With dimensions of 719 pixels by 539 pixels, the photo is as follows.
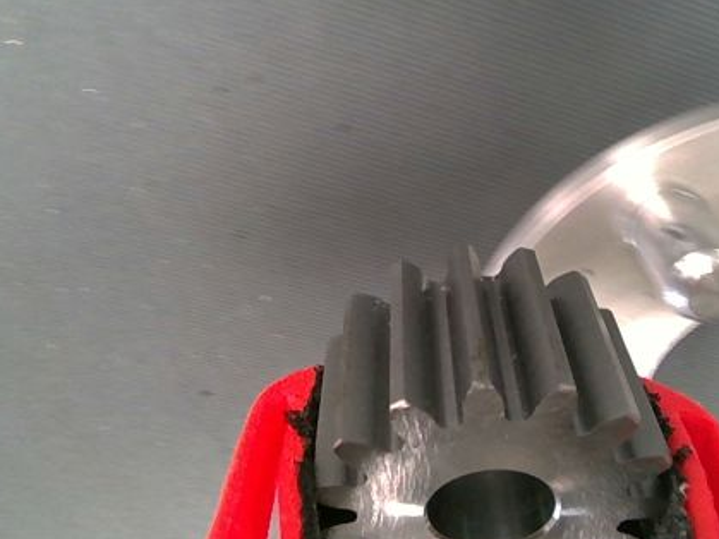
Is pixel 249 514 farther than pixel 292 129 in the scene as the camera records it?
No

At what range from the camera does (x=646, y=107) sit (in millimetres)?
122

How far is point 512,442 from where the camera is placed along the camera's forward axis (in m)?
0.073

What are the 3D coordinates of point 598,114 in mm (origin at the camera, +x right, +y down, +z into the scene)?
(46, -30, 124)

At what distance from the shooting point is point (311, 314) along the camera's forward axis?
15.2 cm

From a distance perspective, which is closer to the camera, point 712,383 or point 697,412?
point 697,412

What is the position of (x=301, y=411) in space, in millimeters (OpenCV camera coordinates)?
(-7, 17, 84)

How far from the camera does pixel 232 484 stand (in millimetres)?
74

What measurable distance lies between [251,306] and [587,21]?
9.1cm

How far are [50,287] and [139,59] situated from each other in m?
0.057

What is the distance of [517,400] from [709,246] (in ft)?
0.192

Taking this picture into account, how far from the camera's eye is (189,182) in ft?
0.443

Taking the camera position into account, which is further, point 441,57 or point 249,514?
point 441,57

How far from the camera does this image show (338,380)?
0.080 meters

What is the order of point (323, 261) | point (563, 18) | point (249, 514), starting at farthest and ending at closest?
point (323, 261) > point (563, 18) > point (249, 514)

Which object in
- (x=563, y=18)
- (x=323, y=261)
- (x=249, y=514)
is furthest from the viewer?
(x=323, y=261)

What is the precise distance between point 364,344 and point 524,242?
0.064 meters

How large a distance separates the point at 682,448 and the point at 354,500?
0.125ft

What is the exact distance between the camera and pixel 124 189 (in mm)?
137

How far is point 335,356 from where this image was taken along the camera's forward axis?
85 millimetres

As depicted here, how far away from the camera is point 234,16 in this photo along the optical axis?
0.385 ft

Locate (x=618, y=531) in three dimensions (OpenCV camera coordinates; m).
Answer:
(0.032, 0.032, 0.080)
